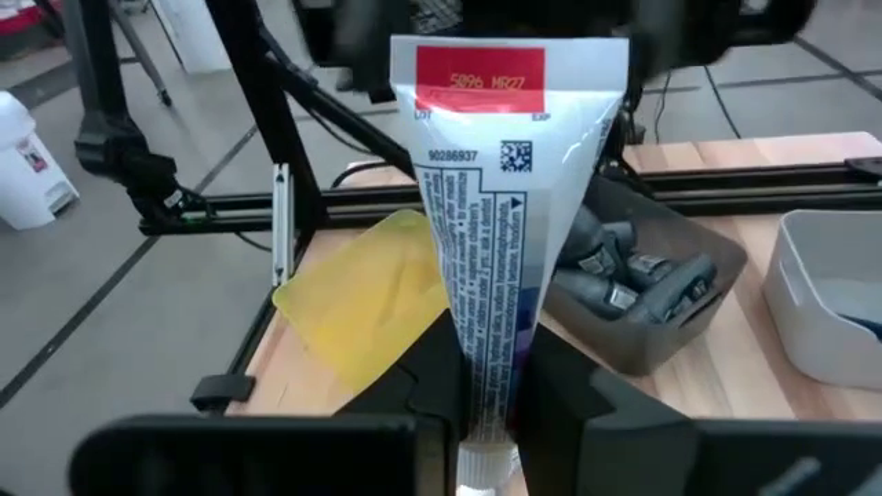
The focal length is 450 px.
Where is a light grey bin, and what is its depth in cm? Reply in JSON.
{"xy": [828, 270], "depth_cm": 43.8}
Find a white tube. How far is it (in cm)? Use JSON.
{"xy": [510, 102], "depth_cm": 6.8}
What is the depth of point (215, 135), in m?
3.044
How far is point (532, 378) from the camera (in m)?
0.078
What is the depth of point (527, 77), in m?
0.068
